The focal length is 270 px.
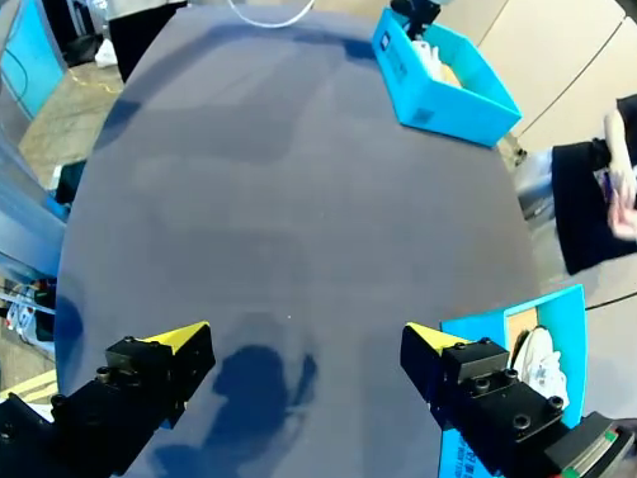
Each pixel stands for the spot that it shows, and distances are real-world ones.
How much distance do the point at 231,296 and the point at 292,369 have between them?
0.431ft

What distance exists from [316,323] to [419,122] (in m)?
0.458

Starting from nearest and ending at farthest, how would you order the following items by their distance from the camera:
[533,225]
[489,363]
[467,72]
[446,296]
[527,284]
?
[489,363], [446,296], [527,284], [467,72], [533,225]

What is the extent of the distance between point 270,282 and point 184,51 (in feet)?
2.049

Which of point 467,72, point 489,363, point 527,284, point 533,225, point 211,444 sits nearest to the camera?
point 489,363

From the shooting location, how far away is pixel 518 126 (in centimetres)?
174.7

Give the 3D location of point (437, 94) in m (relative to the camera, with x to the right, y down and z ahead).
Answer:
(0.235, -0.280, 0.430)

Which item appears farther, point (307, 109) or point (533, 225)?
point (533, 225)

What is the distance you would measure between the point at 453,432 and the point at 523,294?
33.4 centimetres

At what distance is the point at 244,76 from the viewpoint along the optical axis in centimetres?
49.2

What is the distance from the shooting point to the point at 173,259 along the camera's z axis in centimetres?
34.6

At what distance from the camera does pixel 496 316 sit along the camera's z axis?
0.275 m

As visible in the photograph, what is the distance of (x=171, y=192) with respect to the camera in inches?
14.85

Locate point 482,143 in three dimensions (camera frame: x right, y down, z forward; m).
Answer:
(0.431, -0.243, 0.569)

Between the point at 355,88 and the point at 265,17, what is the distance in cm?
43.6

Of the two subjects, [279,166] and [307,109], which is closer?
[279,166]

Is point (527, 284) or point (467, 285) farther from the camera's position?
point (527, 284)

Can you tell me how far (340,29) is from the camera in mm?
644

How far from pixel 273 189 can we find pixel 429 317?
326 millimetres

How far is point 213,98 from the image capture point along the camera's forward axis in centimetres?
45.6

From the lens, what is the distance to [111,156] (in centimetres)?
37.2

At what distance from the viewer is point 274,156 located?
0.435 metres

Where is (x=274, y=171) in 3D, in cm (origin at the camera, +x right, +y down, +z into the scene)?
(-7.1, -11.0, 42.4)
